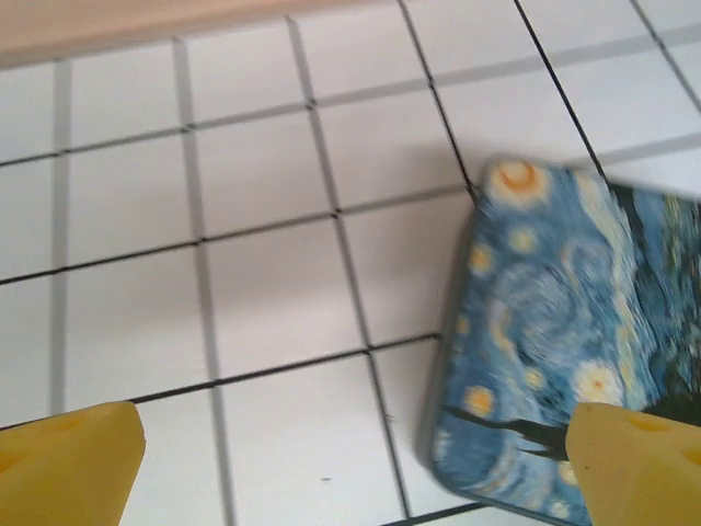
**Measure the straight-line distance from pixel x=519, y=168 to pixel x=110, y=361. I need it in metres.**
0.278 metres

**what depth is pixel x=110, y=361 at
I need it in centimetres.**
28.0 centimetres

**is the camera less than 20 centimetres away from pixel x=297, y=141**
nope

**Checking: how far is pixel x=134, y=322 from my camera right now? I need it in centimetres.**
28.9 centimetres

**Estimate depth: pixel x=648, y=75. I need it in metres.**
0.352 metres

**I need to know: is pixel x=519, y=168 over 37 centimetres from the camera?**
nope

